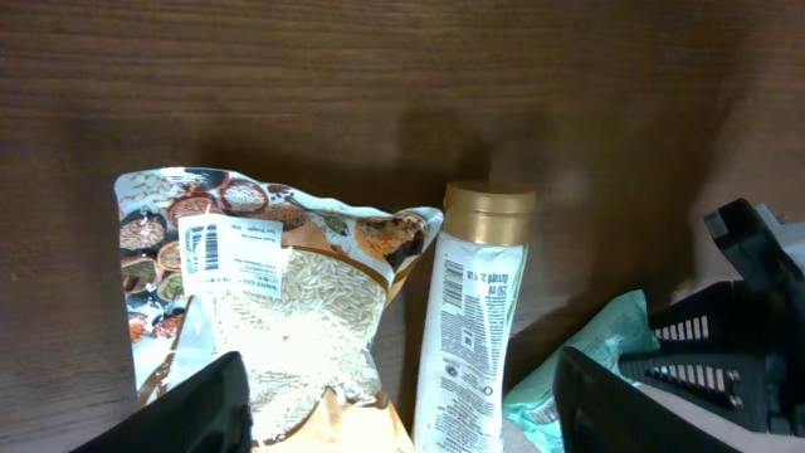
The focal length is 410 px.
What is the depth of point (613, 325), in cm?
28.3
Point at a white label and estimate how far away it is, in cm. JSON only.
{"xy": [230, 246], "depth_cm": 19.5}
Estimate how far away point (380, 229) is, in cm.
21.1
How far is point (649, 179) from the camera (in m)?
0.280
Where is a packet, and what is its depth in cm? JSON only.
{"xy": [267, 268], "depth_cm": 19.9}
